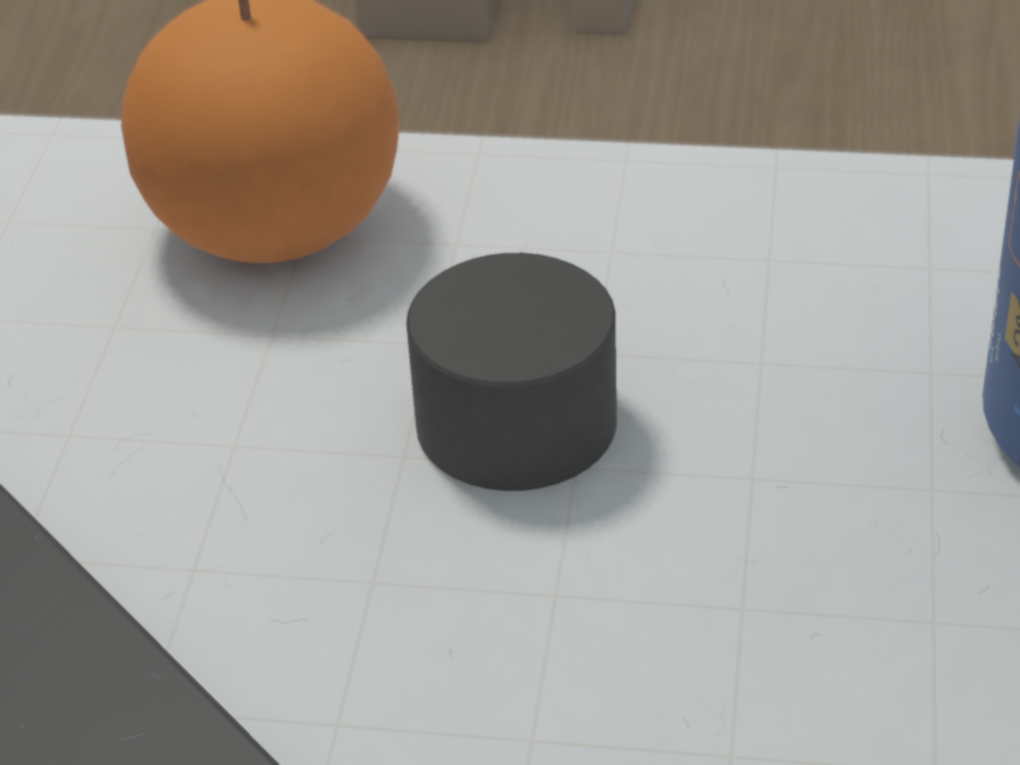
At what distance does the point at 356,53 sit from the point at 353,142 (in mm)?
23

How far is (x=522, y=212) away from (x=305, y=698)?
0.537 ft

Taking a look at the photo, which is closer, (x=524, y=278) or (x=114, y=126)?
(x=524, y=278)

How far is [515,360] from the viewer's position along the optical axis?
464 millimetres

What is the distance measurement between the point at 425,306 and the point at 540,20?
1627 millimetres

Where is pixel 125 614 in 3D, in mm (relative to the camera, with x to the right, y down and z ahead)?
(-77, 46, 441)

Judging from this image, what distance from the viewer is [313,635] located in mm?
450

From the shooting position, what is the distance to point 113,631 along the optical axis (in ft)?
1.435

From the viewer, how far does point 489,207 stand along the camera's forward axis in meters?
0.557

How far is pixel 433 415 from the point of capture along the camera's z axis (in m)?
0.475

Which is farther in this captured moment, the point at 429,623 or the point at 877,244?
the point at 877,244

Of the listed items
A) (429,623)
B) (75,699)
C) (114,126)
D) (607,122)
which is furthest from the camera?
(607,122)

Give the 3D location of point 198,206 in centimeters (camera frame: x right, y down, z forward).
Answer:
(-7.2, -4.1, 51.1)

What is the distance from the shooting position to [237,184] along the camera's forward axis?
0.505 m

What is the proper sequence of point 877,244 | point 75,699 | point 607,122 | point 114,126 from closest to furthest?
point 75,699 < point 877,244 < point 114,126 < point 607,122

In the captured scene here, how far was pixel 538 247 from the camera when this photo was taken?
0.544 meters

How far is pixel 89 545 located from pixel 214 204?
8.7cm

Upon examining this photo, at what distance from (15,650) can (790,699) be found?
0.153 metres

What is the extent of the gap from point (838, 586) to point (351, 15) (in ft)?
5.571

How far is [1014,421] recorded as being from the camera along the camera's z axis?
1.528 ft

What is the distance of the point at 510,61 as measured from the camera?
2.022 metres

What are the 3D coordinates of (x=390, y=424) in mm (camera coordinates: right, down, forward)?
(-27, 10, 497)
